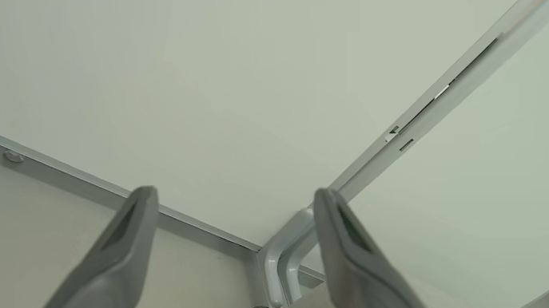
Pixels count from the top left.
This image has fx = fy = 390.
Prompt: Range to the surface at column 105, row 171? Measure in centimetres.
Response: 71 cm.

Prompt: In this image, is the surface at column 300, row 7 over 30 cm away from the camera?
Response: Yes.

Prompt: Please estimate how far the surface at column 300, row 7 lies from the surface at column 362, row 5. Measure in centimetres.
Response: 10 cm.

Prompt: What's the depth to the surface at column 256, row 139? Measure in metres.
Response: 0.75 m.

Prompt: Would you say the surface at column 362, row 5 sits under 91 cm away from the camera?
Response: Yes.

